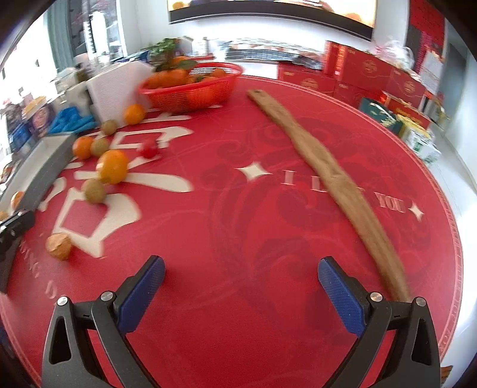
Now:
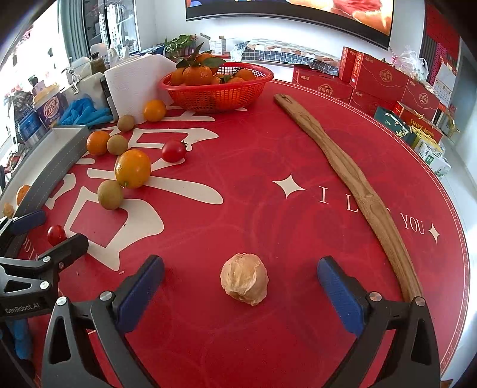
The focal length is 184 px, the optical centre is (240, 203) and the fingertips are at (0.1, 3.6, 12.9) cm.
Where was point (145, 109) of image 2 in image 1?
[125, 114]
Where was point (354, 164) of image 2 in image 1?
[321, 146]
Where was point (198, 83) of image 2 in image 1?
[172, 85]
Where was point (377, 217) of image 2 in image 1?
[345, 195]
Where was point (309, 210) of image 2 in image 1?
[272, 192]
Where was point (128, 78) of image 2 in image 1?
[109, 86]
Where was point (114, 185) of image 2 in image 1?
[96, 183]
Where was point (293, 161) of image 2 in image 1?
[259, 149]
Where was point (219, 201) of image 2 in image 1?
[187, 189]
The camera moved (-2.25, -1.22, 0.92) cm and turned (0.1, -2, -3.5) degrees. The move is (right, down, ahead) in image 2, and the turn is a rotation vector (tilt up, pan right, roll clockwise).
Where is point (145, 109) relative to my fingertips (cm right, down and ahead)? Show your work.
Same point in image 1: (125, 114)
Lens distortion: too large to triangulate
Depth ≈ 20.3 cm
Right of the camera ≈ -12.9 cm
Down from the camera ≈ -12.8 cm
From the fingertips = (right, down, depth) − fingertips = (-12.9, -12.8, 20.3) − (0.1, 3.6, 12.9) = (-13.0, -16.4, 7.4) cm
Between the fingers? no
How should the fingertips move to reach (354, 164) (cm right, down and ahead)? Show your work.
Same point in image 1: (321, 146)
Lens distortion: too large to triangulate
Depth ≈ 15.9 cm
Right of the camera ≈ 11.7 cm
Down from the camera ≈ -4.1 cm
From the fingertips = (right, down, depth) − fingertips = (11.7, -4.1, 15.9) − (0.1, 3.6, 12.9) = (11.6, -7.7, 3.0) cm
Between the fingers? no
